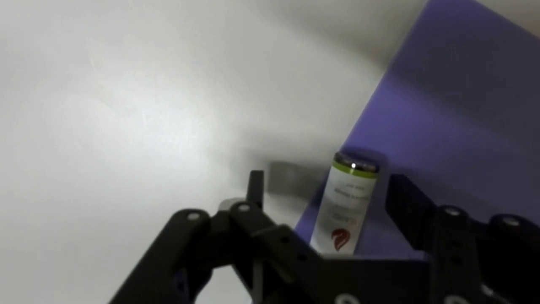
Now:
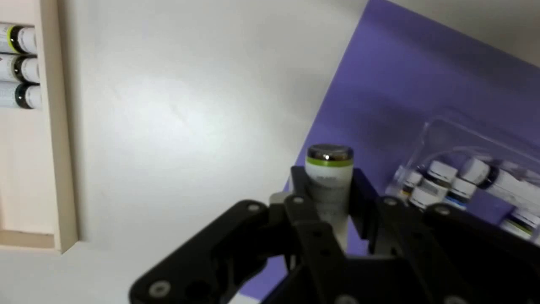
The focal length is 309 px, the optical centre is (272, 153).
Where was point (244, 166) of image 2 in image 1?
hidden
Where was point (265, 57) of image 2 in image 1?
[243, 77]
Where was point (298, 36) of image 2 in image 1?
[301, 47]
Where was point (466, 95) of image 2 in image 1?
out of view
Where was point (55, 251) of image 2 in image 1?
out of view
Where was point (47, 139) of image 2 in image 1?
out of view
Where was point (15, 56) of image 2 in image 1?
out of view
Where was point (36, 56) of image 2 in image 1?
out of view
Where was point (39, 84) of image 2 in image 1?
out of view
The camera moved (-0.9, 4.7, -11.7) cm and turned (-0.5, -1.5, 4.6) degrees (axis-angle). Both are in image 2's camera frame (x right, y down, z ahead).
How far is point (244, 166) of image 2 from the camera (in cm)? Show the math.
Match in image 1: hidden, so can't triangulate
Estimated depth: about 31.1 cm
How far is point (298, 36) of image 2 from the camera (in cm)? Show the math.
Match in image 1: (301, 47)
Lens distortion: small
Corrected for the turn = (301, 47) rotated by (0.5, 1.5, -4.6) degrees = (301, 41)
Disparity in y = 41 - 36 = 5 px, too small to triangulate
Estimated depth: about 27.8 cm
